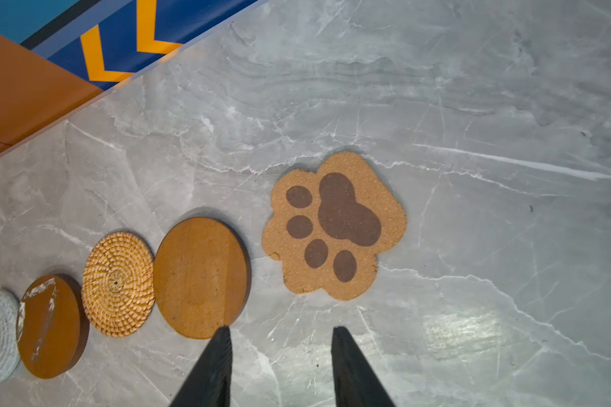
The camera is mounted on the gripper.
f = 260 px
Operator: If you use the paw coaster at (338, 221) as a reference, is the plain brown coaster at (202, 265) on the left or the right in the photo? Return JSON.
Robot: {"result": "left"}
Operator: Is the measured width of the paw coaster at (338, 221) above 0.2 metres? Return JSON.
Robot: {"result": false}
